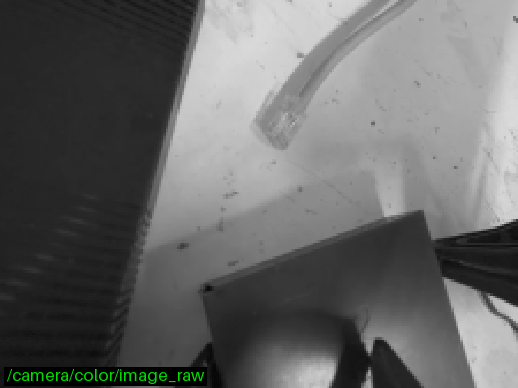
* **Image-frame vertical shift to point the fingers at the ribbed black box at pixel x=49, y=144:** Up
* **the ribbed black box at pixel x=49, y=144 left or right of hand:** Left
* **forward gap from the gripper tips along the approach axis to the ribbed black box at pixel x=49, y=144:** 0.008 m
